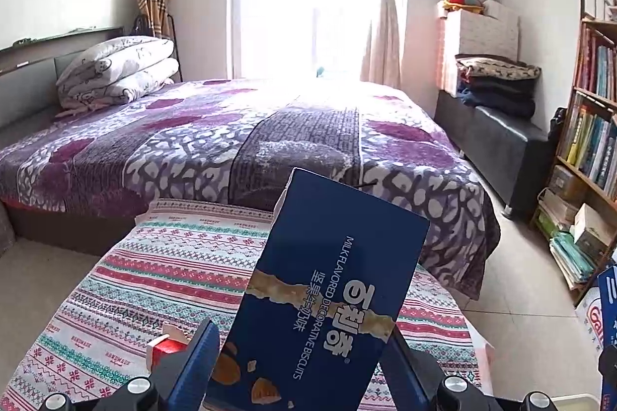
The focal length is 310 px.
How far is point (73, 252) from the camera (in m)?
0.87
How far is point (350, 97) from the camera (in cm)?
119.8
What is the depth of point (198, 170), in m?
0.62
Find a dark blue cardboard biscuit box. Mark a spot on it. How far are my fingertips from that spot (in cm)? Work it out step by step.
Where the fingertips would meet: at (297, 329), depth ≈ 13.1 cm
Dark blue cardboard biscuit box: at (329, 313), depth ≈ 10.3 cm
Ahead = object depth - fingertip depth = 10.3 - 13.1 = -2.8 cm
Right of the fingertips ≈ 1.1 cm
Down from the fingertips ≈ -1.3 cm
Straight-line distance = √(ahead² + right² + down²) = √((-2.8)² + 1.1² + (-1.3)²) = 3.3 cm
